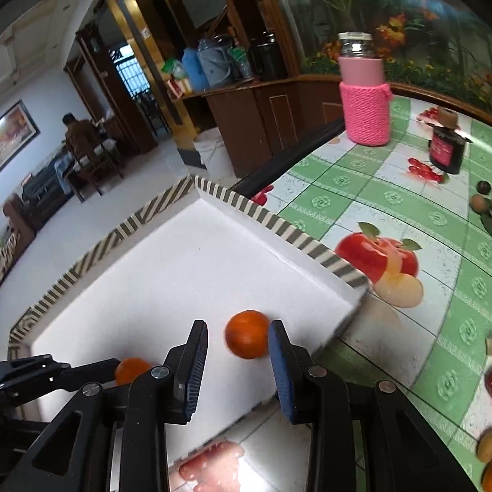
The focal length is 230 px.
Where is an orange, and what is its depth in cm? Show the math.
Pixel: (247, 327)
Endpoints: (244, 358), (248, 310)
Size in the image = sqrt((248 - 244)^2 + (358 - 310)^2) = 48 px
Physical size: about 3.2 cm
Distance = focal length * physical size / size in the image = 230 * 3.2 / 48 = 15.3 cm
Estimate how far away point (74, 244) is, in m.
2.090
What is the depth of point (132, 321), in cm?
20.0
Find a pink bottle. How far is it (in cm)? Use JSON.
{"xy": [365, 91], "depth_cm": 21.1}
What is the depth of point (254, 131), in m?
1.238
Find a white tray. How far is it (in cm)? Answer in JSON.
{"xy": [205, 258], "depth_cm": 22.0}
